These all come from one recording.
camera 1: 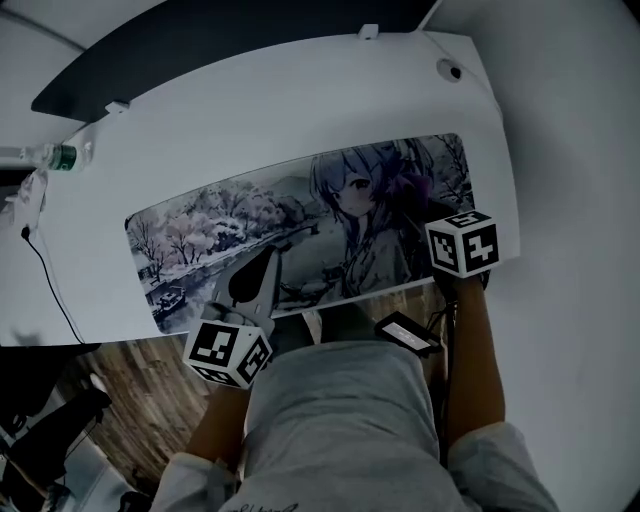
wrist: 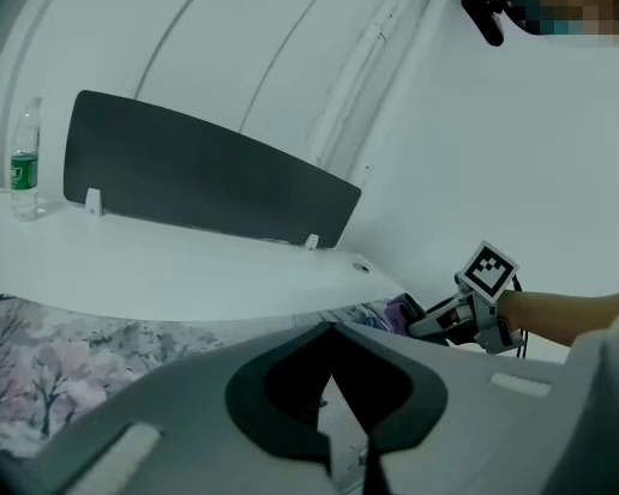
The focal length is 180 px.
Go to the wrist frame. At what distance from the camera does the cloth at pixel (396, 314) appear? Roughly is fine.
Its depth is about 277 millimeters.
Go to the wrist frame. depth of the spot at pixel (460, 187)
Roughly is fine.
The depth is 472 millimeters.
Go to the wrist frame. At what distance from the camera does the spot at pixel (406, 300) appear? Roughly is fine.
The spot at pixel (406, 300) sits about 274 millimeters away.
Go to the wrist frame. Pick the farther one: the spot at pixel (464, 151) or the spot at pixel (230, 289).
The spot at pixel (464, 151) lies farther out.
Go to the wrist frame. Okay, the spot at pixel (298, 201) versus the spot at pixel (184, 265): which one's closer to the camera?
The spot at pixel (184, 265) is closest.
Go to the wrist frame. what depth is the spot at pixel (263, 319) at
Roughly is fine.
Roughly 277 millimeters from the viewpoint.
